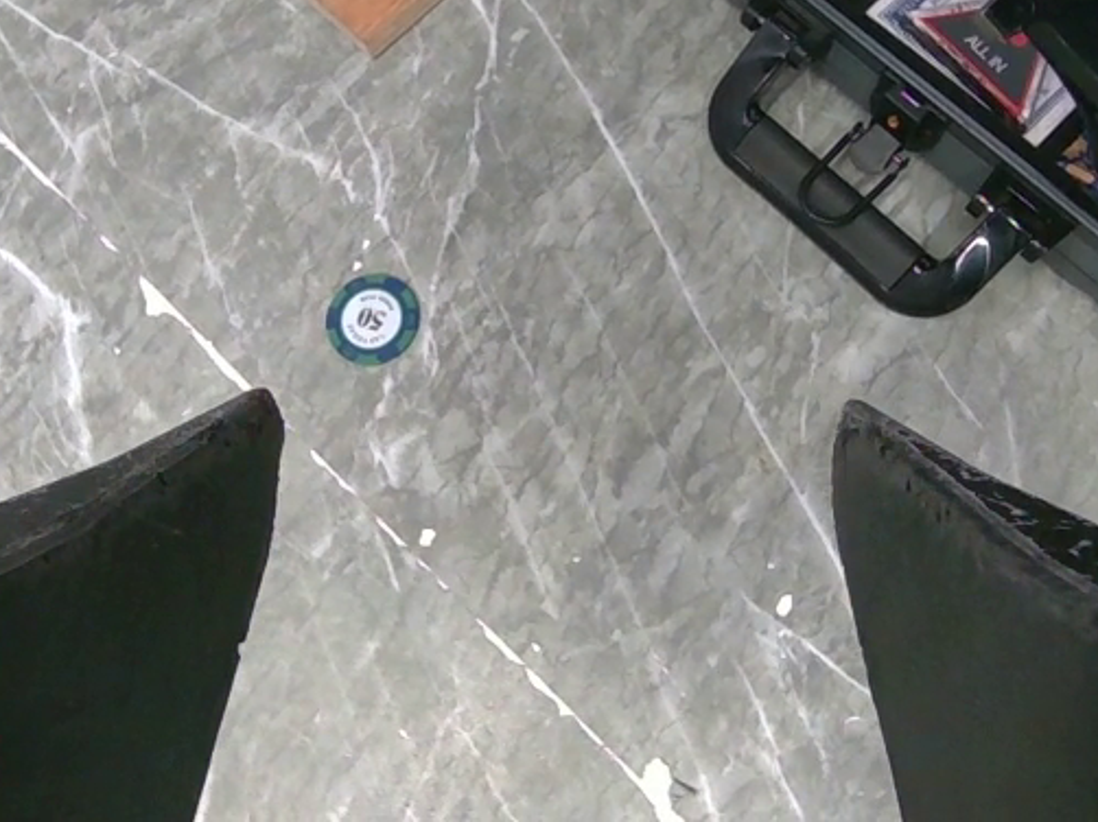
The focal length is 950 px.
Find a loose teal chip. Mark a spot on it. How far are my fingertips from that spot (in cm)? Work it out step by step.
Where the fingertips would meet: at (555, 414), depth ≈ 14.9 cm
Loose teal chip: at (372, 320), depth ≈ 40.5 cm
Ahead = object depth - fingertip depth = 40.5 - 14.9 = 25.6 cm
Right of the fingertips ≈ -8.9 cm
Down from the fingertips ≈ -1.0 cm
Total distance = √(ahead² + right² + down²) = √(25.6² + (-8.9)² + (-1.0)²) = 27.1 cm
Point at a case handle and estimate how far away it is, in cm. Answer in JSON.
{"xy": [810, 186], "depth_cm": 38.9}
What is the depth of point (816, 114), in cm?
42.2
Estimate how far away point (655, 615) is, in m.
0.365
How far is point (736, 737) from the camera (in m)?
0.350
